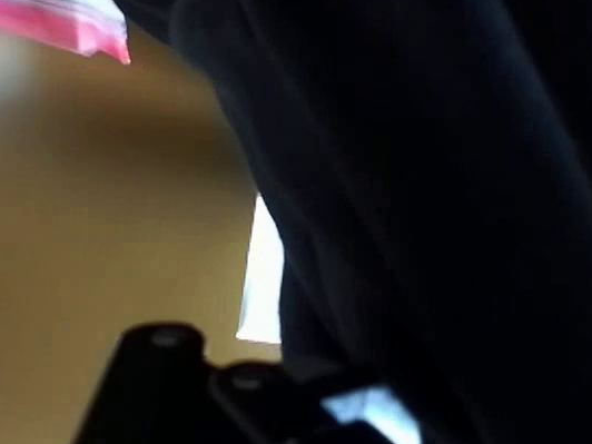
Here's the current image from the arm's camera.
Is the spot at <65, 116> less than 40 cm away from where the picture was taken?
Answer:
nope
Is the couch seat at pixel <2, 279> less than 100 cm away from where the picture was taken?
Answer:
yep
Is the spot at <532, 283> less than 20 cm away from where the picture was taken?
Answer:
yep
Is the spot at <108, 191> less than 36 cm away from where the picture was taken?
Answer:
nope
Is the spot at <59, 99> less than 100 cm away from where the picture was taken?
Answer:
yep
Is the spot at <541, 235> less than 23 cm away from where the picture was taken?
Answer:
yep
